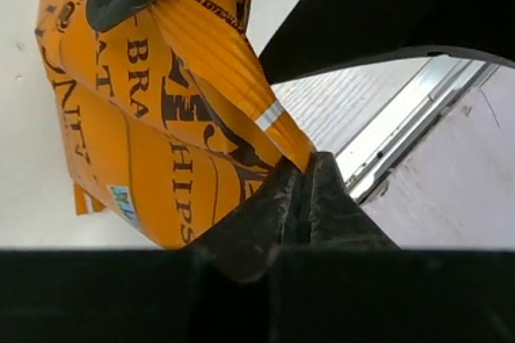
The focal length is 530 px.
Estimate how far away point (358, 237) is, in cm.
8.4
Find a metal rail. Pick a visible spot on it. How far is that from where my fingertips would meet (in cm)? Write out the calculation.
Where the fingertips would meet: pixel (310, 162), depth ≈ 14.9 cm
Metal rail: pixel (408, 118), depth ≈ 43.2 cm
Ahead = object depth - fingertip depth = 43.2 - 14.9 = 28.3 cm
Right of the fingertips ≈ 6.9 cm
Down from the fingertips ≈ -0.4 cm
Distance = sqrt(ahead^2 + right^2 + down^2) = sqrt(28.3^2 + 6.9^2 + (-0.4)^2) = 29.1 cm
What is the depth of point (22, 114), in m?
0.340
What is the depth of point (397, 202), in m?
0.427
